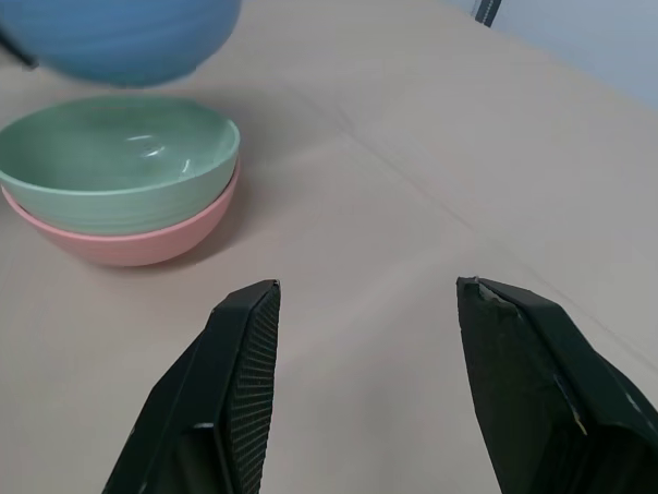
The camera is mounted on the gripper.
Where along the depth axis is the spot at pixel (403,236), counting from the camera? A rough figure will do. About 33 cm from the camera.
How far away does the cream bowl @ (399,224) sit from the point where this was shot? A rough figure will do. I can't find the cream bowl in this picture.
Give the pixel coordinates of the pink bowl. (141,244)
The spot at pixel (377,306) and the spot at pixel (259,333): distance? A rough figure will do. roughly 20 cm
